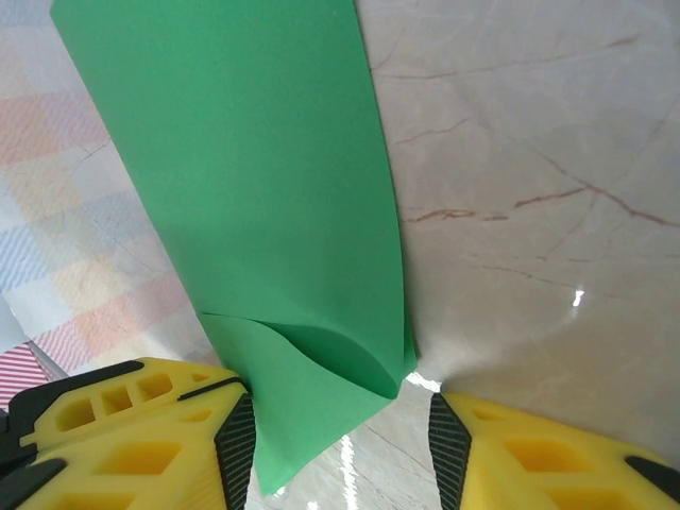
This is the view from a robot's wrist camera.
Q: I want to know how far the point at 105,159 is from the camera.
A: 15.3 centimeters
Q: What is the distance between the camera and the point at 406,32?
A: 6.2 centimeters
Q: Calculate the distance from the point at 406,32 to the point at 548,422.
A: 6.9 centimeters
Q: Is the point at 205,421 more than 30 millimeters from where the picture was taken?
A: yep
